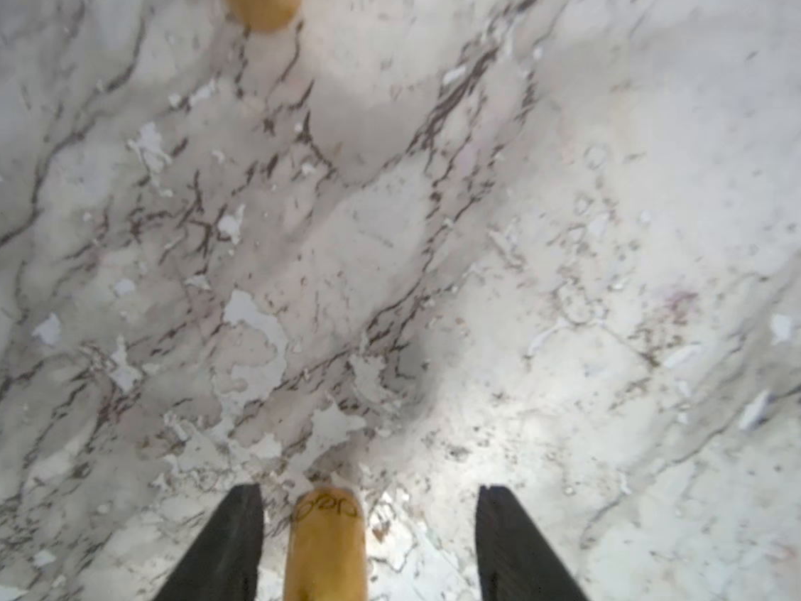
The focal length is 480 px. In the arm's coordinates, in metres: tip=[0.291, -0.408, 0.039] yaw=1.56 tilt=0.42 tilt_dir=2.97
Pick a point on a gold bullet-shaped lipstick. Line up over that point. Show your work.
Gold bullet-shaped lipstick: at (326, 556)
Spot straight below the gripper: (356, 440)
Error right in the picture: about -0.008 m
Error up in the picture: about -0.013 m
Picture right, in the arm's axes = (cos(yaw), sin(yaw)) = (cos(1.56), sin(1.56)) = (0.011, 1.000)
Picture up, in the arm's axes = (-sin(yaw), cos(yaw)) = (-1.000, 0.011)
Move = error right * picture right + error up * picture up = -0.008 * (0.011, 1.000) + (-0.013) * (-1.000, 0.011) = (0.013, -0.008) m
Goal = tip + move = (0.291, -0.408) + (0.013, -0.008) = (0.304, -0.416) m
Length of the move = sqrt(0.013^2 + (-0.008)^2) = 0.015 m
Lined up before moving (within 0.02 m)? 0.015 < 0.02, so yes
